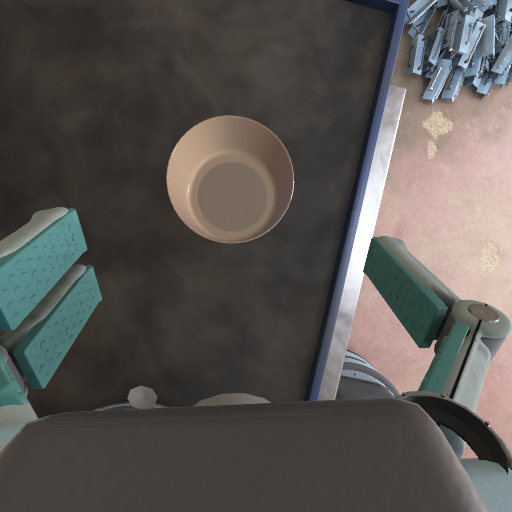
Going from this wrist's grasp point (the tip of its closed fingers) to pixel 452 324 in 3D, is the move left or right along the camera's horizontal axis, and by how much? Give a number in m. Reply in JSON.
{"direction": "right", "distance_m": 0.069}

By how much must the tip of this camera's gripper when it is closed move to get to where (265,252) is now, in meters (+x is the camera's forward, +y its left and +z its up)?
(0.135, -0.018, 0.003)

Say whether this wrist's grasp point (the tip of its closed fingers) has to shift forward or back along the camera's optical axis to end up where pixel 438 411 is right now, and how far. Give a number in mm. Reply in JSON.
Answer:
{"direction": "back", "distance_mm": 84}

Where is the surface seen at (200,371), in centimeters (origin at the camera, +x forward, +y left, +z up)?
(26.6, 4.9, -10.2)

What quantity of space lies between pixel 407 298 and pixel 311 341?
0.177 metres

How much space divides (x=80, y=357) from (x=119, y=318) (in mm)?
47

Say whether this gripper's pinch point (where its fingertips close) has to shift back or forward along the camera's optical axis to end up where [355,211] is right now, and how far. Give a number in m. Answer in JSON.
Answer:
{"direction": "forward", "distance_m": 0.129}

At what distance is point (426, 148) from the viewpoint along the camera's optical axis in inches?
49.65

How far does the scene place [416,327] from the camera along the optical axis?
4.01 inches

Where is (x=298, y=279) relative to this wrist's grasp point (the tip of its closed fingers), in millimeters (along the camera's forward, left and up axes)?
(137, -48, -21)

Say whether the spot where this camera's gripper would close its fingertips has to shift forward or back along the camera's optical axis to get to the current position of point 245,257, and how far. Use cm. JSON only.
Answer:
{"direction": "forward", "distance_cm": 13.4}

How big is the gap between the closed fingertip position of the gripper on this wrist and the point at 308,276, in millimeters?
150

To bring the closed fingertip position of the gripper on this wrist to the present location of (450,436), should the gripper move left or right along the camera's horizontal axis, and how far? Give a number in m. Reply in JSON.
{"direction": "right", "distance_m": 0.051}

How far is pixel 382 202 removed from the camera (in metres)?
1.255

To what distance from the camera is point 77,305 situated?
11.7 centimetres

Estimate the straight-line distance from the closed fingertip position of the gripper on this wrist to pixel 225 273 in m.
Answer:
0.135

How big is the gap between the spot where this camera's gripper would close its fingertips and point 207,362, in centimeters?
16.7

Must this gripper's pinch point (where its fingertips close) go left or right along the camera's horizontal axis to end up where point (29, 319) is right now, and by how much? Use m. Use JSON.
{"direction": "left", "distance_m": 0.065}

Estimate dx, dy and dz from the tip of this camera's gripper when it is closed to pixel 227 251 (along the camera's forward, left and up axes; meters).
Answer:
(0.133, 0.015, 0.004)

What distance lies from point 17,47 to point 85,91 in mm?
64
